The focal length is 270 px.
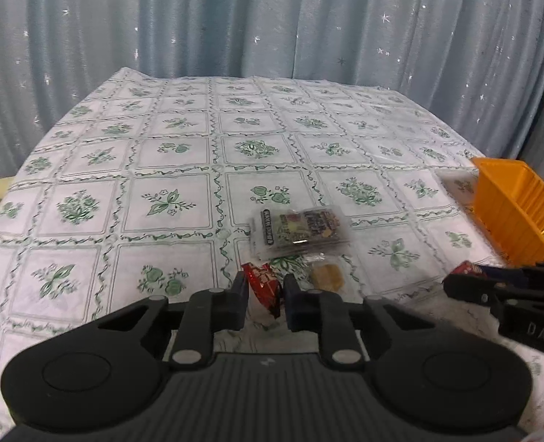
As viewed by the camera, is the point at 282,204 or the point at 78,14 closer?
the point at 282,204

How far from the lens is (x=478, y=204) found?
286 mm

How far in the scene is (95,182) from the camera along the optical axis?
25.3 cm

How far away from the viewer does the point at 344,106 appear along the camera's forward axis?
19.10 inches

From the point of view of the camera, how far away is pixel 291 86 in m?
0.551

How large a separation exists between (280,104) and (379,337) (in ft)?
1.466

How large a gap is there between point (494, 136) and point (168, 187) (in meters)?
1.389

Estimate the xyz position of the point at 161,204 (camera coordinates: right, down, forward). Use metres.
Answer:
(-0.105, -0.016, 0.245)

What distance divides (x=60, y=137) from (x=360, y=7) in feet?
2.499

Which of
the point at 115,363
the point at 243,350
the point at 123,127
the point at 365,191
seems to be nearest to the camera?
the point at 115,363

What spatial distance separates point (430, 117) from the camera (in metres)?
0.542

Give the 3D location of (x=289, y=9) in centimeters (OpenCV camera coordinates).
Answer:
(4.4, -49.1, 49.8)

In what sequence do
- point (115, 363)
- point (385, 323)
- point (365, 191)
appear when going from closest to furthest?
point (115, 363) < point (385, 323) < point (365, 191)

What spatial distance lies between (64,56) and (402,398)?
80.8 centimetres

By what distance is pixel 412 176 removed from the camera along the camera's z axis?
33.2 centimetres

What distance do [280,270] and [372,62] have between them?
2.302 ft

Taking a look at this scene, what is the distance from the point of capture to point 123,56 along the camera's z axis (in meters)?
0.500

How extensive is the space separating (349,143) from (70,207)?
36.6 centimetres

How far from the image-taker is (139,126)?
35.0cm

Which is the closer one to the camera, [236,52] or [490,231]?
[490,231]

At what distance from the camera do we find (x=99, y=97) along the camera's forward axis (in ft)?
1.375

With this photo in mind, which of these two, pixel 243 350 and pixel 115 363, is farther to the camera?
pixel 243 350

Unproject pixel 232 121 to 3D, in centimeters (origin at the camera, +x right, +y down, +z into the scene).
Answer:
(-5.8, -14.6, 38.4)
